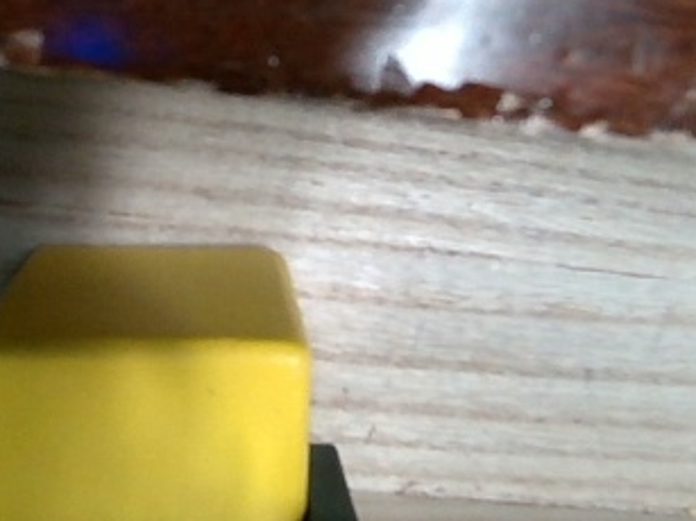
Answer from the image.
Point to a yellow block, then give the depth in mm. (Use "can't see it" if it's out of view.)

x=141, y=440, 127 millimetres

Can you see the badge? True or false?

False.

